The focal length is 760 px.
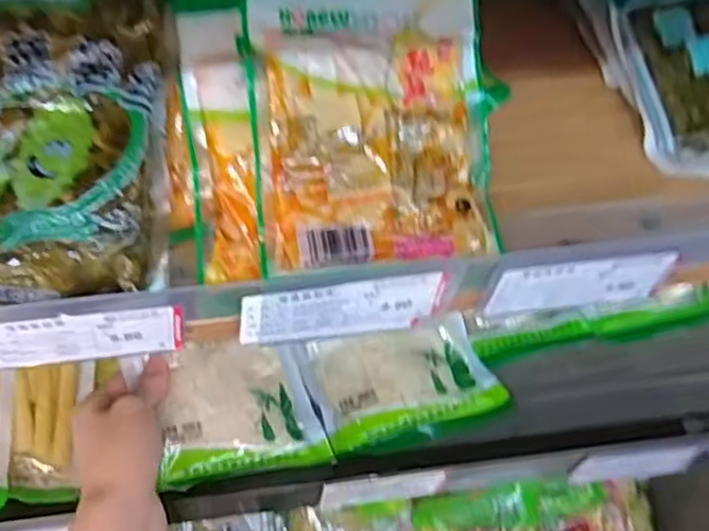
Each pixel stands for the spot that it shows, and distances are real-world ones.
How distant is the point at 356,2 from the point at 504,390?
346 mm

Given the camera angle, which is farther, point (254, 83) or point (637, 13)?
point (637, 13)

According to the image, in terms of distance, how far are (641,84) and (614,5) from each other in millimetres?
56

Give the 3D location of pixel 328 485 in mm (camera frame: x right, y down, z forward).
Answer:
(-23, 163, 573)

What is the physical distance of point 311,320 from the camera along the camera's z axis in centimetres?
39.2

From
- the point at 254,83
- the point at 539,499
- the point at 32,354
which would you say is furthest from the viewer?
the point at 539,499

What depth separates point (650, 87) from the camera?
1.675 ft

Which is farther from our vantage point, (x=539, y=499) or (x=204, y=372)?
(x=539, y=499)

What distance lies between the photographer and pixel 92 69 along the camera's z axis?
1.221ft

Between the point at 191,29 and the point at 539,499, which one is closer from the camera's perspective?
the point at 191,29

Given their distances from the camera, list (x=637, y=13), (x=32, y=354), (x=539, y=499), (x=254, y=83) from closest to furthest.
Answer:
(x=32, y=354)
(x=254, y=83)
(x=637, y=13)
(x=539, y=499)

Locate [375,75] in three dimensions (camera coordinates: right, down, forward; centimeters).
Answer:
(0.8, -10.0, 40.6)

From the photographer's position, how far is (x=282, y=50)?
0.39m

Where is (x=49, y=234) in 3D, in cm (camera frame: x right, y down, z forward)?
(-14.9, -1.5, 34.8)

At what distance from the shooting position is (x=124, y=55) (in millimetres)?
378

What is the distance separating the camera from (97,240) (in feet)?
1.18

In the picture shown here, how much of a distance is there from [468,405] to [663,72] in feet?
0.90

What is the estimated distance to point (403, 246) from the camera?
404 mm

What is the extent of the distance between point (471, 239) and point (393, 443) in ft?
0.80

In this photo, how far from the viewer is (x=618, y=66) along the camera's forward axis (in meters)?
0.53

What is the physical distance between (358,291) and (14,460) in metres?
0.31

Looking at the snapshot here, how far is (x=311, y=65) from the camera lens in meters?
0.40

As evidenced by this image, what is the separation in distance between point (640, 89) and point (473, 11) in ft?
0.44
